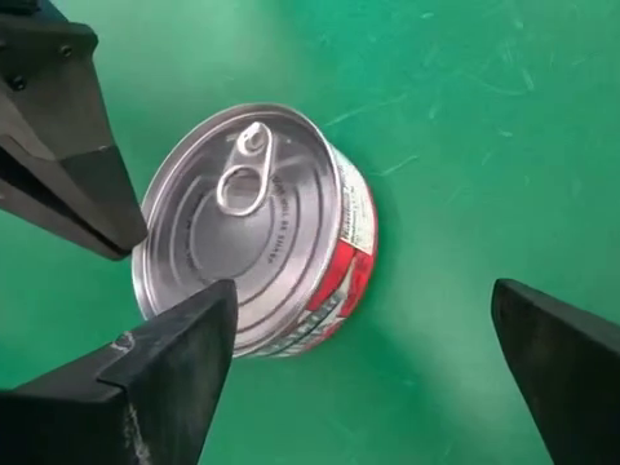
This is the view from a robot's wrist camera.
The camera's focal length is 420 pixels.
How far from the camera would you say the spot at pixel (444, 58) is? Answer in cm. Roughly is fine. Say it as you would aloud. Fifteen centimetres
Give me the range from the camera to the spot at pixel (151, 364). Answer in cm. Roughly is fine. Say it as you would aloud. Seven centimetres
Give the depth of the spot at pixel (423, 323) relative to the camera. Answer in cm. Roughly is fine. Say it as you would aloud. Thirteen centimetres
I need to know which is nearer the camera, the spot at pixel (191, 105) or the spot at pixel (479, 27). The spot at pixel (479, 27)
